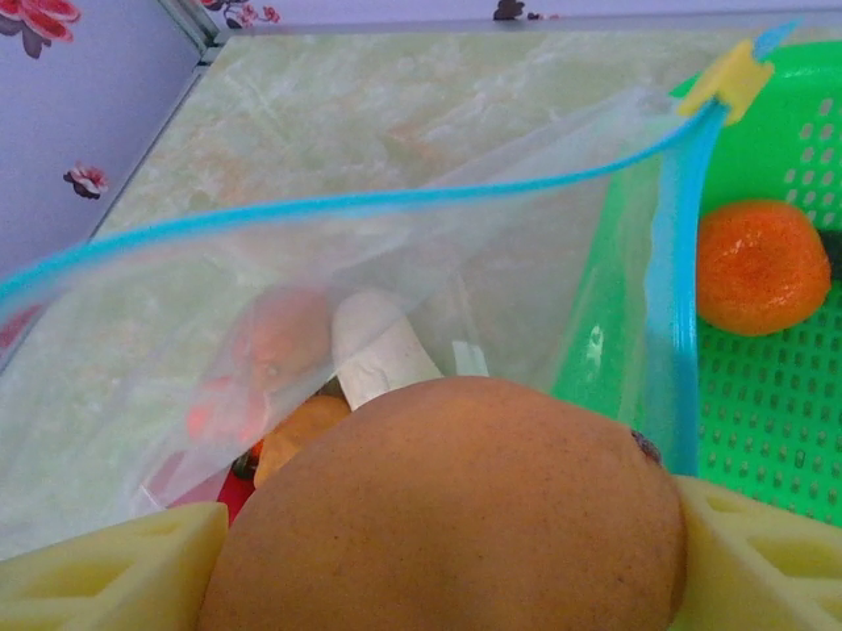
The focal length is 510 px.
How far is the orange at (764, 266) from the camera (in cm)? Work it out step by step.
Actual size: about 6.1 cm
Edge pixels: (764, 200), (764, 334)
Apparent size = 334 - 200 = 134 px
Depth = focal length * actual size / apparent size = 510 * 6.1 / 134 = 23.2 cm
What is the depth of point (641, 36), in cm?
36.7
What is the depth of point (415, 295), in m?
0.336
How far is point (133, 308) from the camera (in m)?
0.435
